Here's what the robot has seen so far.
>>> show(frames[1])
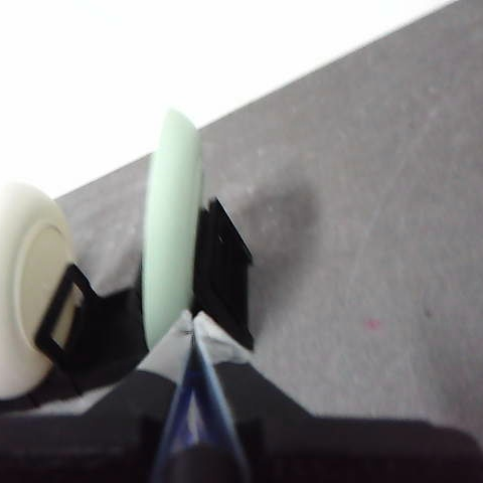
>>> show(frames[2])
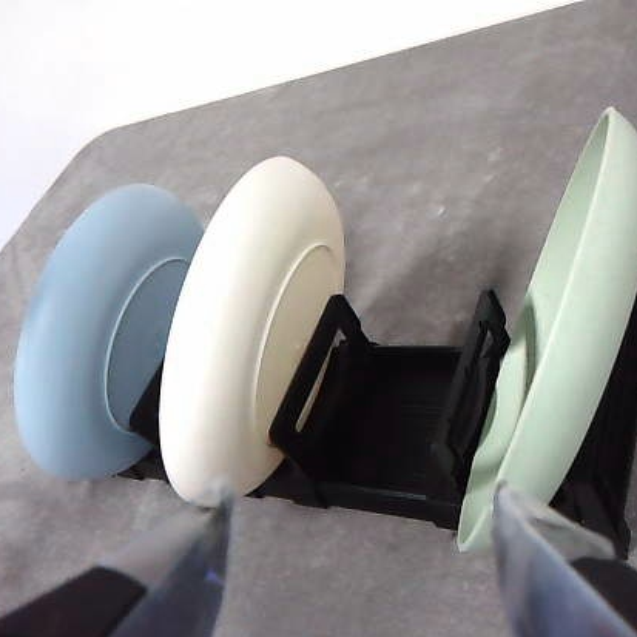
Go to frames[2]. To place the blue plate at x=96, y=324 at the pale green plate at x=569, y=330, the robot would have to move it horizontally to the right in the image.
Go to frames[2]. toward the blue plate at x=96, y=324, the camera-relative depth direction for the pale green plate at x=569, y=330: farther
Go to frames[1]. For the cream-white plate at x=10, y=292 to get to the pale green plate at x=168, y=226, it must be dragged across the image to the right.
